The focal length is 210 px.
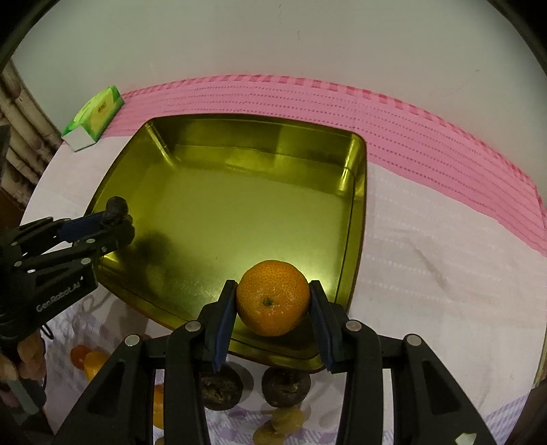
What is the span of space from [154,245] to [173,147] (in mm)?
127

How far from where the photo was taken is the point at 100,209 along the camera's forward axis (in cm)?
16.2

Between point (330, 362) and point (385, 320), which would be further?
point (385, 320)

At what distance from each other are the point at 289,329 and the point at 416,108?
342mm

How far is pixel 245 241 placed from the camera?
0.571 ft

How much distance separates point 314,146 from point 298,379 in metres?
0.187

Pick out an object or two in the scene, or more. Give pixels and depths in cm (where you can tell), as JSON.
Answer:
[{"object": "shiny gold square metal tin", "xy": [355, 219]}, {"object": "round orange mandarin", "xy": [272, 297], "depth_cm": 9.6}]

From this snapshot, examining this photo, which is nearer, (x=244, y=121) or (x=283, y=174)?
(x=244, y=121)

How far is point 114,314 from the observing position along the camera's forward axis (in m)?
0.155

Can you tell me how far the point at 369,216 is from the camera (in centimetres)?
17.3

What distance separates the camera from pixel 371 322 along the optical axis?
140 mm

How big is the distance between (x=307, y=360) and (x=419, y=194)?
190mm

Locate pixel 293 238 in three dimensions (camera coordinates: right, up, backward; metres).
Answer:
(0.017, -0.004, -0.172)

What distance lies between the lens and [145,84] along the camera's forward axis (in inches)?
12.65

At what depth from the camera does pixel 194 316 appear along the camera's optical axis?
151mm

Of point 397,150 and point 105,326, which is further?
point 397,150

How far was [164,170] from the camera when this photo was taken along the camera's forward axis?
0.216m

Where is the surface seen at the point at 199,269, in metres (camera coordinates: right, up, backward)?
(-0.061, -0.031, -0.167)
